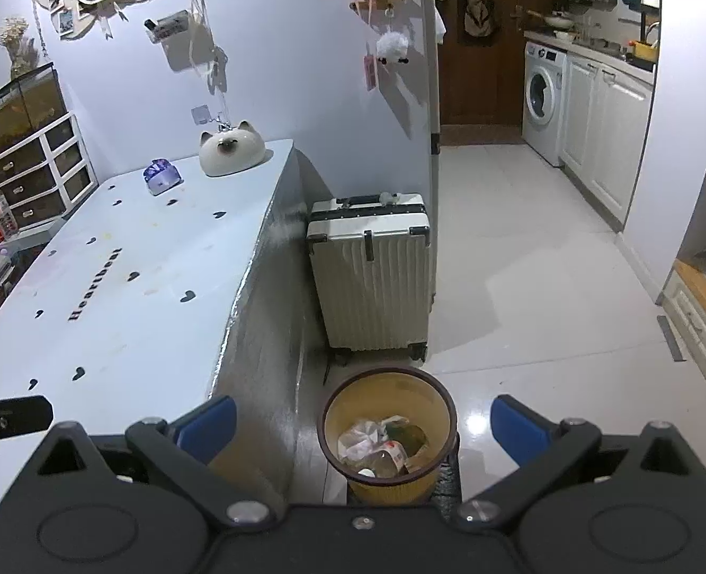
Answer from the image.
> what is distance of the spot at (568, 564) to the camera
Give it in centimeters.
3.8 cm
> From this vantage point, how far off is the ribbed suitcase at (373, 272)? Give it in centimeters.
112.8 cm
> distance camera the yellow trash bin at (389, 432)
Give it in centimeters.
79.8 cm
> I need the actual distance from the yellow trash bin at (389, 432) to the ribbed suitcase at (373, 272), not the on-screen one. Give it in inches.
18.9 in
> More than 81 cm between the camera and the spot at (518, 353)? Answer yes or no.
yes
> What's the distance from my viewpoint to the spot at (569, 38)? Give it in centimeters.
191.9 cm
